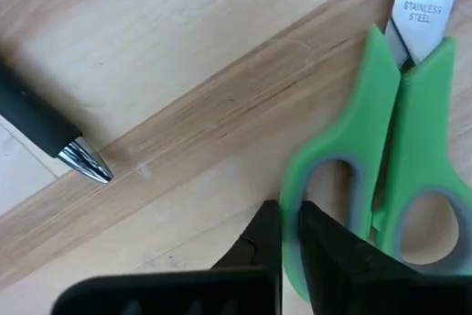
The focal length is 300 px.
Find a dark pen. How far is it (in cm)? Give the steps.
Location: (25, 107)
Edge pixels: (21, 132), (46, 101)
Apparent span = √((46 - 21)² + (132 - 101)²) = 40 px
Physical span ≈ 1.1 cm
Depth = focal length · physical span / apparent span = 300 · 1.1 / 40 = 8.2 cm
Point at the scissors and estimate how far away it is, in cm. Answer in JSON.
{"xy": [400, 166], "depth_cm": 9.7}
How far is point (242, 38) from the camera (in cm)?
8.6
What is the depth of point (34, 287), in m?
0.12
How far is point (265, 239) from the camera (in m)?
0.07
